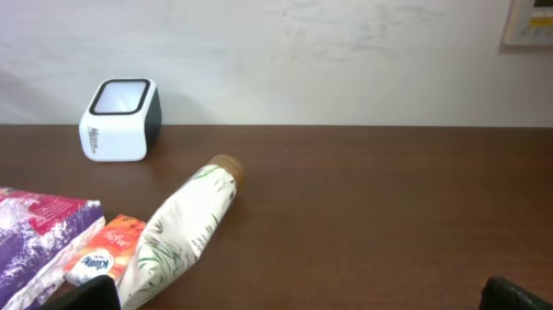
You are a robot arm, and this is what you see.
Depth-wise, of the surface at [194, 205] and the surface at [476, 137], the nearer is the surface at [194, 205].
The estimated depth of the surface at [483, 142] from the camera is 55.9cm.
The surface at [14, 151] is at a depth of 56.5cm.
The camera sees the surface at [146, 162] at a depth of 52.2cm.
The camera is separated from the surface at [250, 161] by 51.8cm.
The z-distance from the camera to the surface at [350, 16] is 54.9cm.
